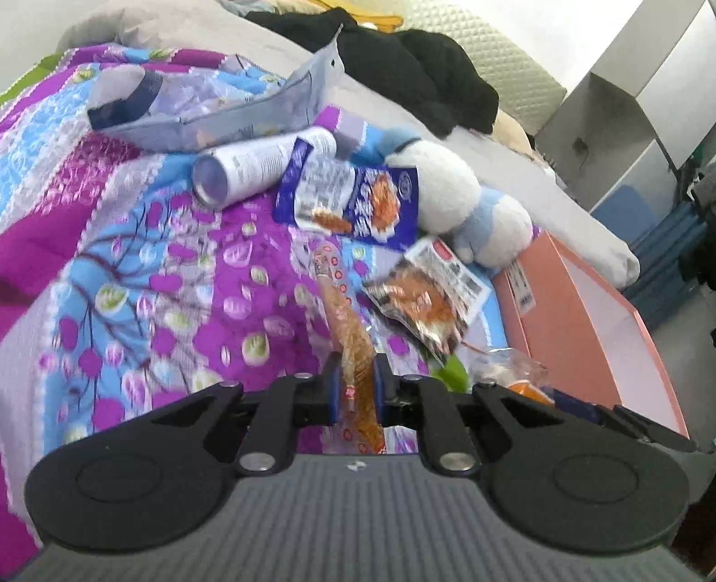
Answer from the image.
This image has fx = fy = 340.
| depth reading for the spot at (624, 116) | 146.6 cm |
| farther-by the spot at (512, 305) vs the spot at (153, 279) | 20.3 cm |
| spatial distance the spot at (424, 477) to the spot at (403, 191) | 39.5 cm |
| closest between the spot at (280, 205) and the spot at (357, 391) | the spot at (357, 391) |
